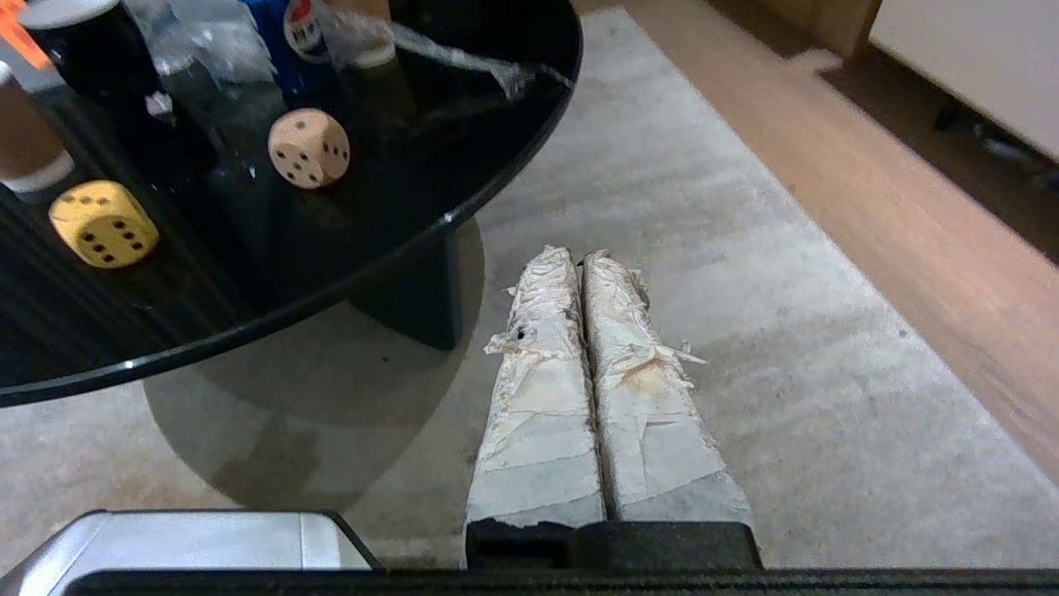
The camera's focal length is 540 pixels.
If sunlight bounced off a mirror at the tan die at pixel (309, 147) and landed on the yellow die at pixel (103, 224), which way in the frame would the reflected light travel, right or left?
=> left
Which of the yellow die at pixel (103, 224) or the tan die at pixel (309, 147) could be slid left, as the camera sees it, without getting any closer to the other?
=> the yellow die
